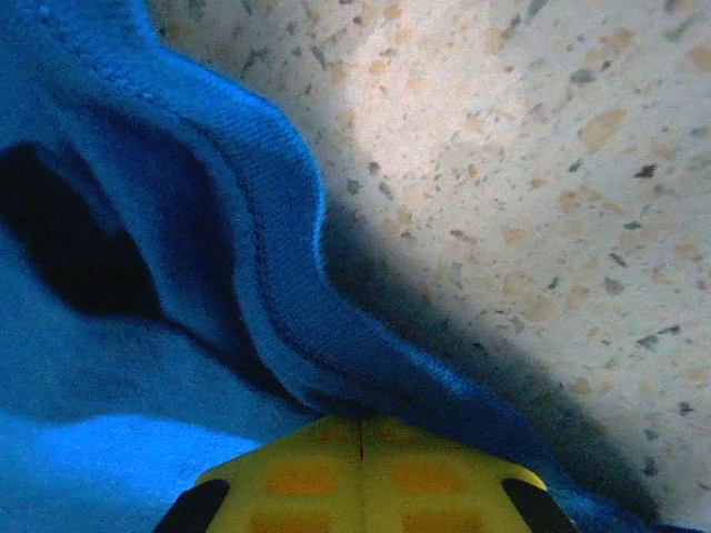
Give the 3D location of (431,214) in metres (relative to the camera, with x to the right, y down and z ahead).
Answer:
(0.011, -0.008, 0.065)

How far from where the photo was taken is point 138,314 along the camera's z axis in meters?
0.09

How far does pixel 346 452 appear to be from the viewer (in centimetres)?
7.2

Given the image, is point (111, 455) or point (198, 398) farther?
point (111, 455)

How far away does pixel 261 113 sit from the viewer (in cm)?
6.4

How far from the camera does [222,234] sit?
7.5cm

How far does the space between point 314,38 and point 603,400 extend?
0.226 ft

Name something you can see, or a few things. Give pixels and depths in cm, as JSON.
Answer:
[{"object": "stitched hem", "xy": [278, 255], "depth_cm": 7.1}]

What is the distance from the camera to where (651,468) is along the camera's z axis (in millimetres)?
68

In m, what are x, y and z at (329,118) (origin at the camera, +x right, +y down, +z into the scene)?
(-0.004, -0.023, 0.065)

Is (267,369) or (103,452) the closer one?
(267,369)

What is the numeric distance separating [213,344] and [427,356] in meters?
0.04

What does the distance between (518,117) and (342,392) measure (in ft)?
0.17

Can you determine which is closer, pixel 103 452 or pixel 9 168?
pixel 9 168

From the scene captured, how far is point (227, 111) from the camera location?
0.210 feet

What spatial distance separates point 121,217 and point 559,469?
8.6 centimetres

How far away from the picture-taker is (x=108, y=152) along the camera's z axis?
0.233 ft

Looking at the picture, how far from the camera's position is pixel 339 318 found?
0.242ft
